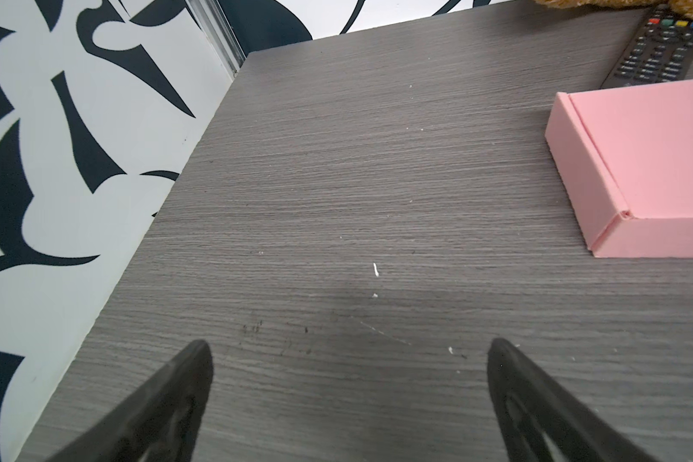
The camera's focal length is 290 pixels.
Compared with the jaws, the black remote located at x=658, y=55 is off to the right.
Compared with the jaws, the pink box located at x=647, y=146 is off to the right.
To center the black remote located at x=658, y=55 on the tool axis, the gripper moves 11 inches to the right and 3 inches up.
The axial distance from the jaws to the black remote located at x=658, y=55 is 8 inches.
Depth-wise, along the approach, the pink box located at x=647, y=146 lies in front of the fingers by 4 inches.
